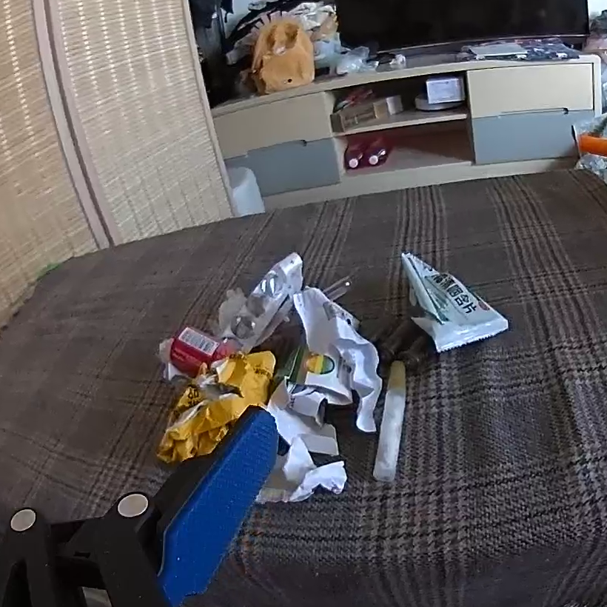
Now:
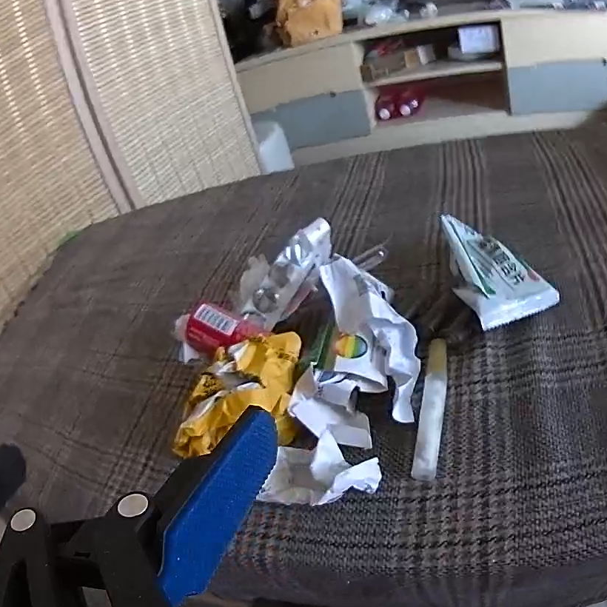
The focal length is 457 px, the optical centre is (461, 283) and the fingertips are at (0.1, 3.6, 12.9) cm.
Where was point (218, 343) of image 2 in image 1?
[200, 361]
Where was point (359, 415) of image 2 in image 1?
[327, 426]
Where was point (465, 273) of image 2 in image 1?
[422, 304]
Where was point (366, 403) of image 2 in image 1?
[333, 415]
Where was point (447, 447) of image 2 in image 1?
[405, 452]
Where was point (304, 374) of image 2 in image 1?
[278, 387]
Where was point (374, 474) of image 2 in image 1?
[340, 475]
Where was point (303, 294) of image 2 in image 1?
[276, 323]
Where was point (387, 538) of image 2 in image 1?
[352, 531]
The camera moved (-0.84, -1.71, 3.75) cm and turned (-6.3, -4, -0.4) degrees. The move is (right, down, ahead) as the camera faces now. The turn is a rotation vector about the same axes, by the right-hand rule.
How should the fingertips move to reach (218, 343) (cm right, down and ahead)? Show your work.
Same point in image 1: (200, 361)
Lens distortion: too large to triangulate
Depth by eye: about 28.3 cm
Right of the camera: about -16.8 cm
Down from the camera: about 4.2 cm
Offset = (right, down, depth) - fingertips = (-16.8, 4.2, 28.3) - (0.1, 3.6, 12.9) = (-16.9, 0.6, 15.4) cm
Between the fingers? no
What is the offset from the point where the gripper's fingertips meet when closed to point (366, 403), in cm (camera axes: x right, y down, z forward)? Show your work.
Same point in image 1: (333, 415)
Lens distortion: too large to triangulate
Depth by eye: about 28.5 cm
Right of the camera: about -6.2 cm
Down from the camera: about 7.8 cm
Offset = (right, down, depth) - fingertips = (-6.2, 7.8, 28.5) - (0.1, 3.6, 12.9) = (-6.3, 4.2, 15.6) cm
Between the fingers? no
